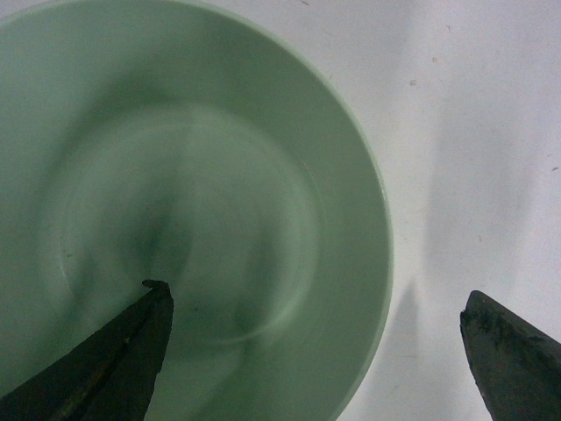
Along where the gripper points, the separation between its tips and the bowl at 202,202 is 3 cm.
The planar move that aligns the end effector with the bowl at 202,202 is 4 cm to the left and 1 cm up.
